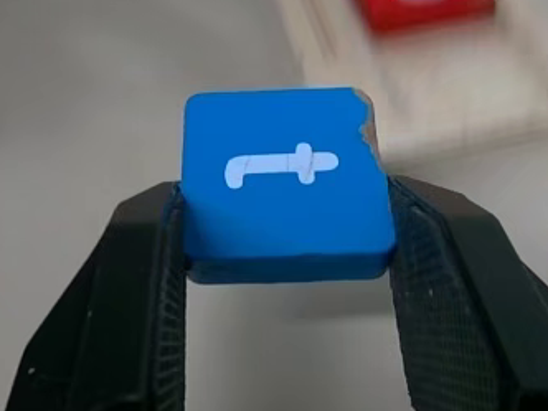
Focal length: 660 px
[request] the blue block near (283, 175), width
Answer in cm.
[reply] approximately 3.0 centimeters
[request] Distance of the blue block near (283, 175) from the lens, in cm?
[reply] approximately 9.7 centimeters
